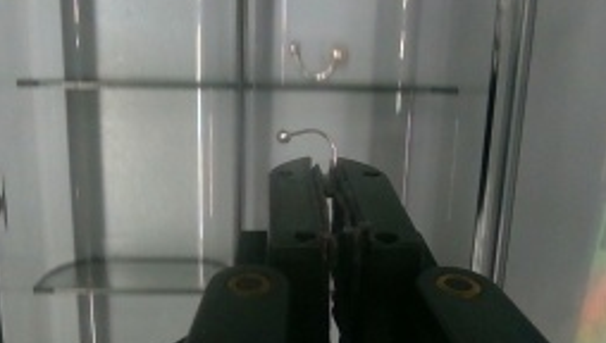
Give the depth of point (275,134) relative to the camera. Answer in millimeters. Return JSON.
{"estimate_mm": 163}
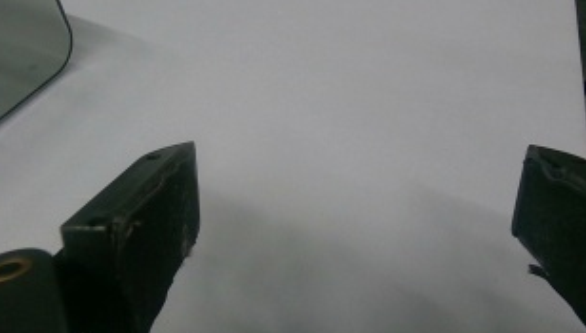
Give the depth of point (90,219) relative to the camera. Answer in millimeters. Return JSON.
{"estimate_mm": 66}
